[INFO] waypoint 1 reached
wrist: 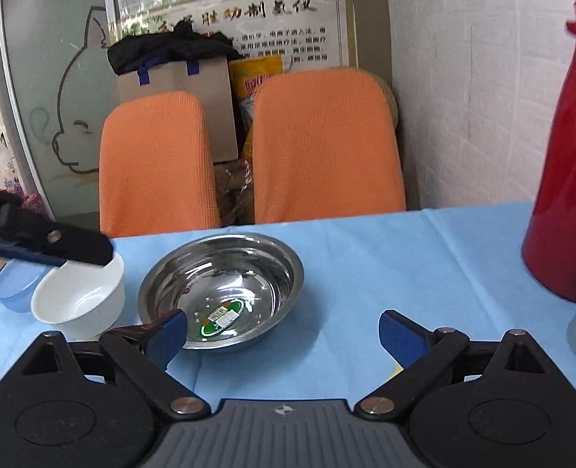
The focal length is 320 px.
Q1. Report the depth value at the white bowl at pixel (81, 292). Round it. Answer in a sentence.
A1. The white bowl at pixel (81, 292) sits about 31 cm away.

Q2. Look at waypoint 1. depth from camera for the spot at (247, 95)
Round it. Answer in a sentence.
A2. The camera is 105 cm from the spot at (247, 95).

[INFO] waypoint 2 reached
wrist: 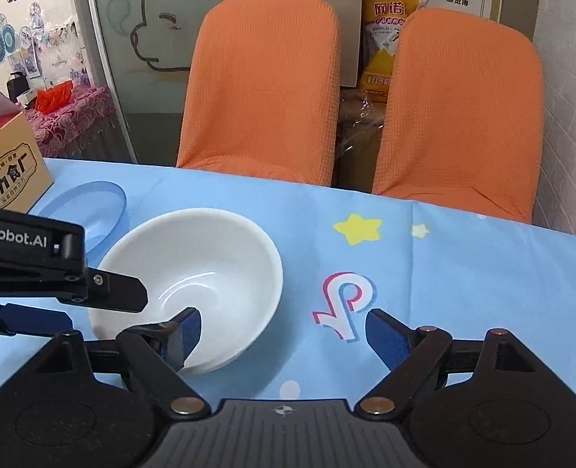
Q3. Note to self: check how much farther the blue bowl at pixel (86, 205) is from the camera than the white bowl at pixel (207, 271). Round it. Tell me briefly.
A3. About 4 cm.

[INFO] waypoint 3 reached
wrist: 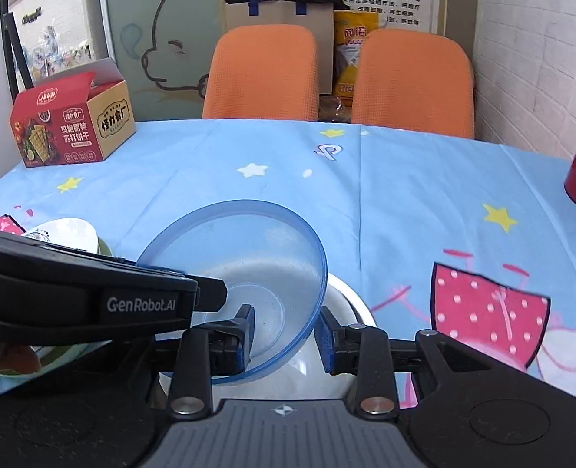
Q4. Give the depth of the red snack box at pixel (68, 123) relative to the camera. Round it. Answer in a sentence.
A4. The depth is 41 cm.

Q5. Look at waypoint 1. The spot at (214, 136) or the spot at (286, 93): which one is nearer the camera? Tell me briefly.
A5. Going with the spot at (286, 93).

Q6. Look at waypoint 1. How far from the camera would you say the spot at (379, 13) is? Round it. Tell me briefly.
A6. Somewhere near 95 cm.

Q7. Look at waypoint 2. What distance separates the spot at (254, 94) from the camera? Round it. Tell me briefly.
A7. Somewhere near 65 cm.

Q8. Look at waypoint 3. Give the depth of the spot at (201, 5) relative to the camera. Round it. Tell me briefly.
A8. 118 cm.

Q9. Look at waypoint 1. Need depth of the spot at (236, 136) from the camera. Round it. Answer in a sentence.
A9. That's 106 cm.

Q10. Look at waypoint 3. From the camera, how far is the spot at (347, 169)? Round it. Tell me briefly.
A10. Maybe 40 cm.

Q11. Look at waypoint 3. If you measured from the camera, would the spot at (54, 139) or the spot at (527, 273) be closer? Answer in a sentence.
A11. The nearer one is the spot at (527, 273).

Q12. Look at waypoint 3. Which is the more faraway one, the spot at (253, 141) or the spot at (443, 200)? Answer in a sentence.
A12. The spot at (253, 141) is deeper.

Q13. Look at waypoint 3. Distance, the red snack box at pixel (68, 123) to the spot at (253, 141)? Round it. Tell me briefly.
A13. Around 31 cm, point to point.

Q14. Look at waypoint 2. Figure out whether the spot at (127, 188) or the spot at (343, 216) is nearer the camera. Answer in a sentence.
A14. The spot at (343, 216) is closer.

